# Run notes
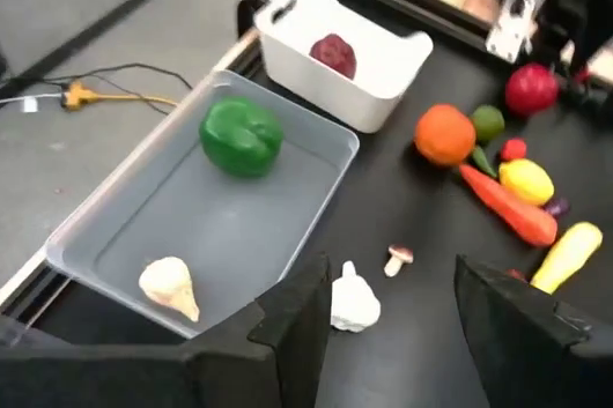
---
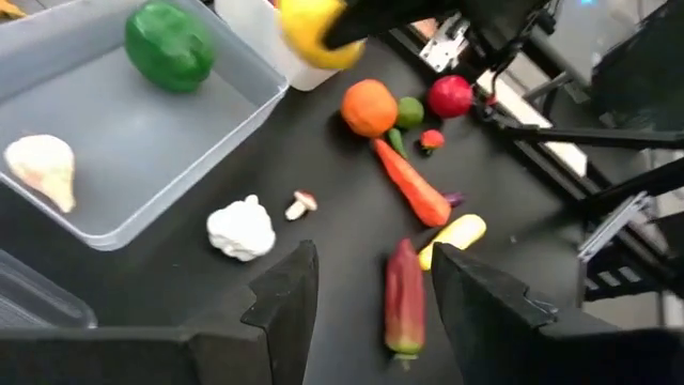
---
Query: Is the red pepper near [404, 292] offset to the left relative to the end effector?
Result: No
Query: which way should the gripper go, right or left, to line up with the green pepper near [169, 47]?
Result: Left
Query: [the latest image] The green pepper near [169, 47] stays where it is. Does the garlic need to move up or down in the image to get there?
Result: Up
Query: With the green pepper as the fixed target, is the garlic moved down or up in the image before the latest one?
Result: Up
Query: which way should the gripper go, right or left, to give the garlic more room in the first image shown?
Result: Right
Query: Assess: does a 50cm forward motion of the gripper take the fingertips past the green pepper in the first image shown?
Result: Yes
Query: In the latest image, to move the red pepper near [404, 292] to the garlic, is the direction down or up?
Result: Up
